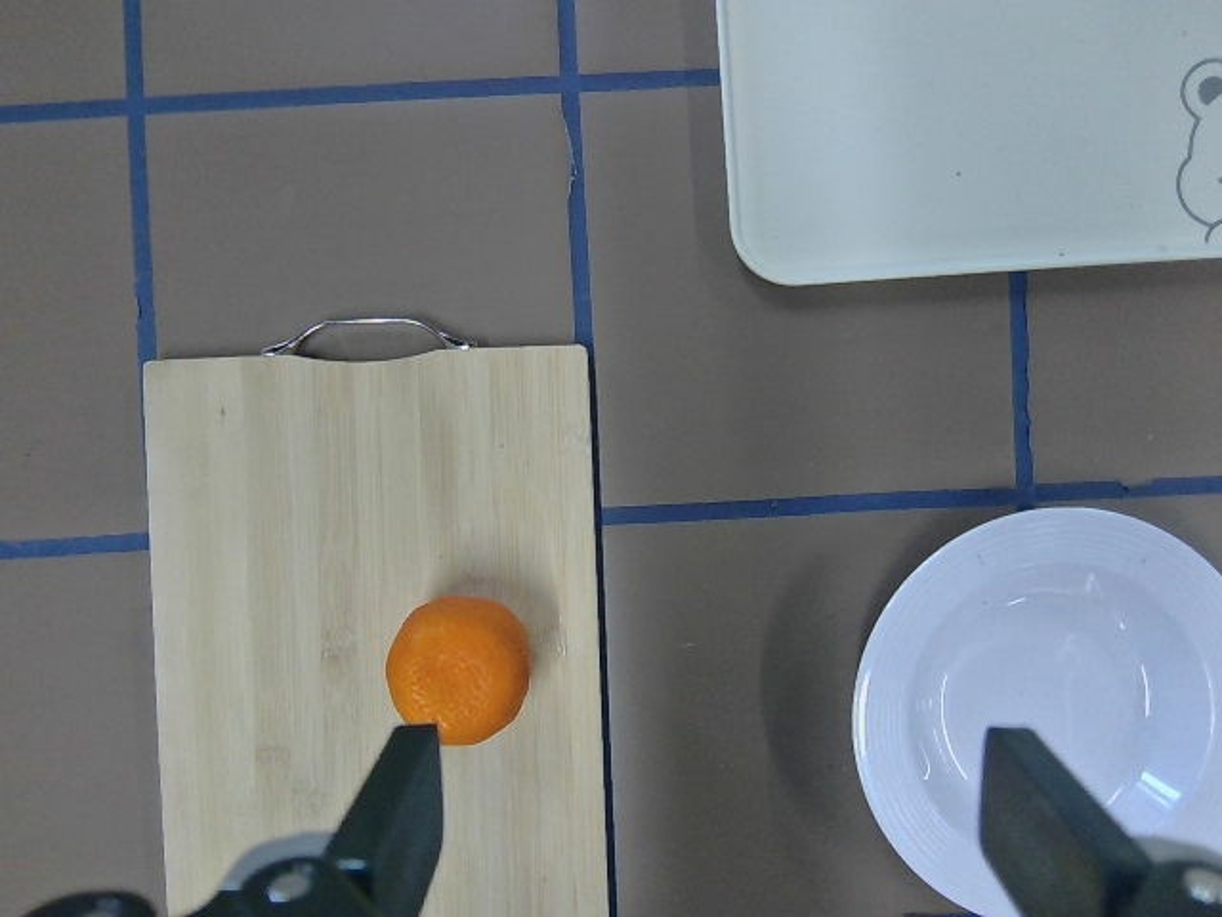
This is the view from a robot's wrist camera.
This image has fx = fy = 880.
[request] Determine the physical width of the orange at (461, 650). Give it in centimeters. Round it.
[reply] 7
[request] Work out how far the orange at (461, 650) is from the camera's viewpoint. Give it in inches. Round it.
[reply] 17
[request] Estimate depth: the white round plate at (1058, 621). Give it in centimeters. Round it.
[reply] 48
